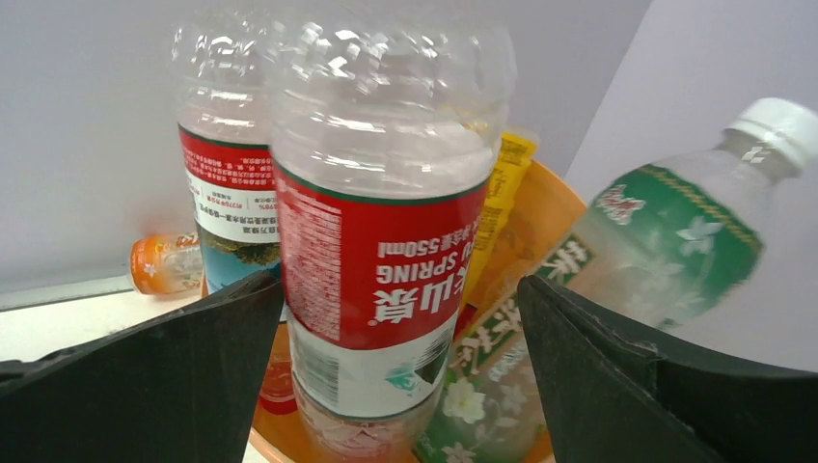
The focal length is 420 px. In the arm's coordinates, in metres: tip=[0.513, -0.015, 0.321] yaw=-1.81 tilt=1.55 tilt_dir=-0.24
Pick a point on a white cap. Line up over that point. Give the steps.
White cap: pixel (777, 121)
Where the gripper would land: (398, 280)
Error right in the image ≈ 0.135 m
Error up in the image ≈ 0.045 m
Image right, in the arm's axes = (cos(yaw), sin(yaw)) = (cos(-1.81), sin(-1.81)) = (-0.237, -0.972)
Image up, in the arm's axes = (-sin(yaw), cos(yaw)) = (0.972, -0.237)
Move = error right × image right + error up × image up = 0.135 × (-0.237, -0.972) + 0.045 × (0.972, -0.237) = (0.012, -0.142) m
Goal = tip + move = (0.513, -0.015) + (0.012, -0.142) = (0.525, -0.157) m
Distance to move = √(0.012² + (-0.142)²) = 0.143 m
Lined up before the move (within 0.02 m)? 0.143 ≥ 0.02, so no
